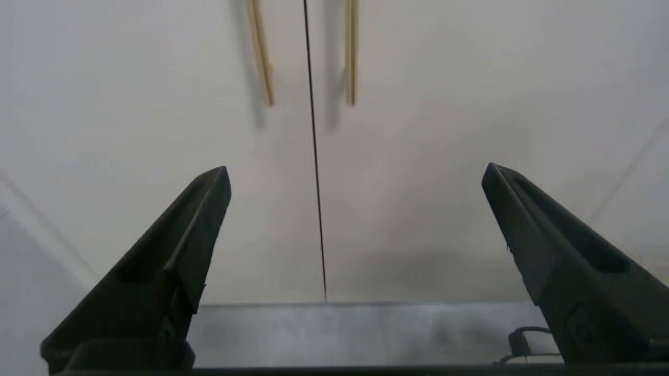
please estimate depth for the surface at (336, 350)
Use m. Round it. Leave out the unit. 0.76
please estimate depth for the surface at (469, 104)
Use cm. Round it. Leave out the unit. 37
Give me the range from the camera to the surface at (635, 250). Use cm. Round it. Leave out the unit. 59
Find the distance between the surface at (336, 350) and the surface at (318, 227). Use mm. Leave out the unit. 390
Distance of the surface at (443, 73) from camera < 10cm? No
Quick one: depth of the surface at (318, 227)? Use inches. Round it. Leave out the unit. 20
